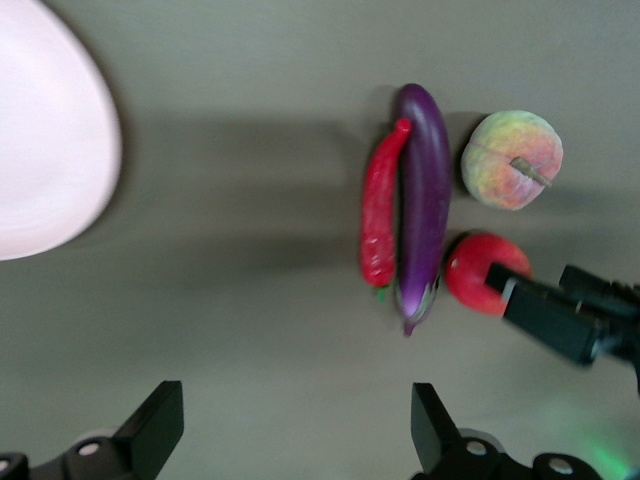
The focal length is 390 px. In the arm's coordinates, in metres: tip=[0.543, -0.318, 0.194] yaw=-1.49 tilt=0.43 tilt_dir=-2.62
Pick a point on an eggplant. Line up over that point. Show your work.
Eggplant: at (425, 159)
Where the gripper would land: (266, 212)
Offset right in the image ≈ 0.131 m
Offset up in the image ≈ 0.046 m
Image right, in the arm's axes = (cos(yaw), sin(yaw)) = (cos(-1.49), sin(-1.49)) = (0.081, -0.997)
Image up, in the arm's axes = (-sin(yaw), cos(yaw)) = (0.997, 0.081)
Move = offset right · image right + offset up · image up = 0.131 · (0.081, -0.997) + 0.046 · (0.997, 0.081) = (0.056, -0.127) m
Target = tip + move = (0.543, -0.318) + (0.056, -0.127) = (0.599, -0.445) m
Distance to move = √(0.056² + (-0.127)²) = 0.139 m
Lined up already (within 0.02 m)? 0.139 ≥ 0.02, so no
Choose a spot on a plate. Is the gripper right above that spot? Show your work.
Plate: at (58, 119)
Where the gripper would land: (266, 212)
Offset right in the image ≈ -0.140 m
Offset up in the image ≈ 0.088 m
Image right, in the arm's axes = (cos(yaw), sin(yaw)) = (cos(-1.49), sin(-1.49)) = (0.081, -0.997)
Image up, in the arm's axes = (-sin(yaw), cos(yaw)) = (0.997, 0.081)
Move = offset right · image right + offset up · image up = -0.140 · (0.081, -0.997) + 0.088 · (0.997, 0.081) = (0.076, 0.147) m
Target = tip + move = (0.543, -0.318) + (0.076, 0.147) = (0.619, -0.171) m
Distance to move = √(0.076² + 0.147²) = 0.165 m
Lined up (within 0.02 m)? 0.165 ≥ 0.02, so no
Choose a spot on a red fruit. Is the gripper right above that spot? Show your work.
Red fruit: at (470, 260)
Where the gripper would land: (266, 212)
Offset right in the image ≈ 0.183 m
Offset up in the image ≈ -0.051 m
Image right, in the arm's axes = (cos(yaw), sin(yaw)) = (cos(-1.49), sin(-1.49)) = (0.081, -0.997)
Image up, in the arm's axes = (-sin(yaw), cos(yaw)) = (0.997, 0.081)
Move = offset right · image right + offset up · image up = 0.183 · (0.081, -0.997) + (-0.051) · (0.997, 0.081) = (-0.036, -0.187) m
Target = tip + move = (0.543, -0.318) + (-0.036, -0.187) = (0.507, -0.505) m
Distance to move = √((-0.036)² + (-0.187)²) = 0.190 m
Lined up (within 0.02 m)? 0.190 ≥ 0.02, so no
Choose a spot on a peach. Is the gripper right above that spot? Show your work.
Peach: at (512, 155)
Where the gripper would land: (266, 212)
Offset right in the image ≈ 0.187 m
Offset up in the image ≈ 0.054 m
Image right, in the arm's axes = (cos(yaw), sin(yaw)) = (cos(-1.49), sin(-1.49)) = (0.081, -0.997)
Image up, in the arm's axes = (-sin(yaw), cos(yaw)) = (0.997, 0.081)
Move = offset right · image right + offset up · image up = 0.187 · (0.081, -0.997) + 0.054 · (0.997, 0.081) = (0.069, -0.182) m
Target = tip + move = (0.543, -0.318) + (0.069, -0.182) = (0.612, -0.500) m
Distance to move = √(0.069² + (-0.182)²) = 0.195 m
Lined up (within 0.02 m)? 0.195 ≥ 0.02, so no
